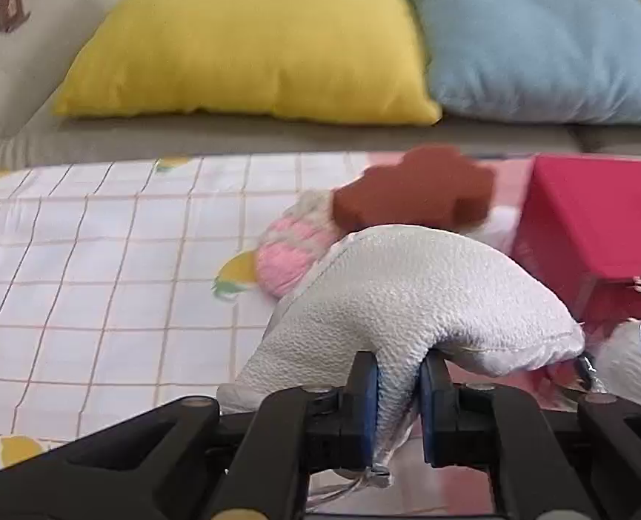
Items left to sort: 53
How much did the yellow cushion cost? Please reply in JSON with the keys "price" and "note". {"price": null, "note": "The photo can't show what the cushion cost."}
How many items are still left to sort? There are 53 items left to sort.
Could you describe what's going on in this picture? A black two-fingered gripper reaches over a surface covered with a white checked cloth printed with yellow fruit, pinching a soft whitish pouch-like item. Behind it are a brown shape, a pink and cream knitted-looking item and a bright pinkish-red box. A yellow cushion and a light blue one rest on a greyish sofa at the back.
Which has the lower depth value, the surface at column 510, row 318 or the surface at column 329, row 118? surface at column 510, row 318
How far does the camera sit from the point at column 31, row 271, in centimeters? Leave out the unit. 42.3
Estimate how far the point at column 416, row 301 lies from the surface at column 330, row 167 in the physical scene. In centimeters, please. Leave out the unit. 40.2
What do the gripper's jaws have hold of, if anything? They are pinching a soft, textured, off-white pouch-like item.
